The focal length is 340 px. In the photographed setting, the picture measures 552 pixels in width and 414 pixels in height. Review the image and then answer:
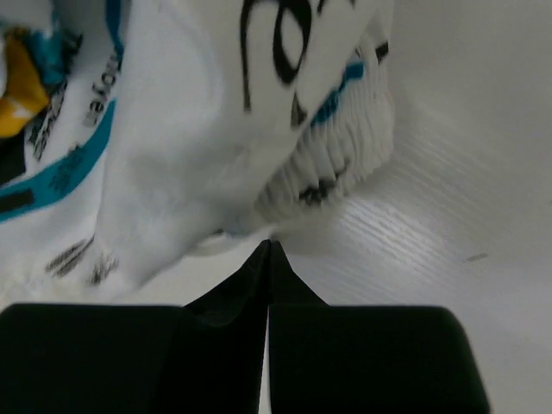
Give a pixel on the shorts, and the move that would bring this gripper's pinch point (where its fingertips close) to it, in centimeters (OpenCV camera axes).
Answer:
(216, 129), offset (-1.2, -3.9, -6.1)

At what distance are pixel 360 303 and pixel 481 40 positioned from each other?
0.120 m

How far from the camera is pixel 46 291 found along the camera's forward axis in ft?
0.509

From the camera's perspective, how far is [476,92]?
0.109m

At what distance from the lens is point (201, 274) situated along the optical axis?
171mm

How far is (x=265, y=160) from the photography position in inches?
4.17

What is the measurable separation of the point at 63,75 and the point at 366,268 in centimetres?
14.1

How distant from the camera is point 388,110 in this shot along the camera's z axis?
0.115m

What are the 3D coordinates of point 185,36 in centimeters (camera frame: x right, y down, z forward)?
(-2.3, -3.9, 7.8)

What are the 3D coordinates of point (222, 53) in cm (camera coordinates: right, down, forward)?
(-1.4, -3.5, 7.7)

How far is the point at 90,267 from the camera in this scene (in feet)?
0.468

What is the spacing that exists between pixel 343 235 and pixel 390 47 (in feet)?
0.245

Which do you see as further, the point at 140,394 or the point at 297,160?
the point at 297,160

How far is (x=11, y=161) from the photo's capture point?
12.9cm

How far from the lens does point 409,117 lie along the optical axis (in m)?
0.116

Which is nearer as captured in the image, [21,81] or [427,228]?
[21,81]

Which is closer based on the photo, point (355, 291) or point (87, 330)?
point (87, 330)

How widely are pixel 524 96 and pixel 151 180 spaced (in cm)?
12.2
